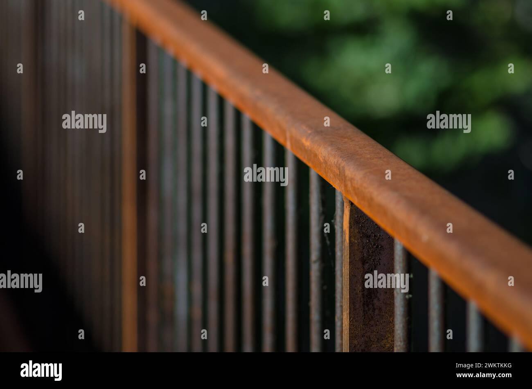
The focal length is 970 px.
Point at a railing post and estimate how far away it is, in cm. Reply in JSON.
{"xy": [359, 297], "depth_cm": 91.9}
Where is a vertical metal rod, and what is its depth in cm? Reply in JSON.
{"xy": [117, 178], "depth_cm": 130.5}
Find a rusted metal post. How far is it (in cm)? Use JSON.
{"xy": [129, 194], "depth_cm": 125.5}
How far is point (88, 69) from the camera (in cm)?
139.4
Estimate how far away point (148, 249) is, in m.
1.24
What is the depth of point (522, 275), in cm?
74.1
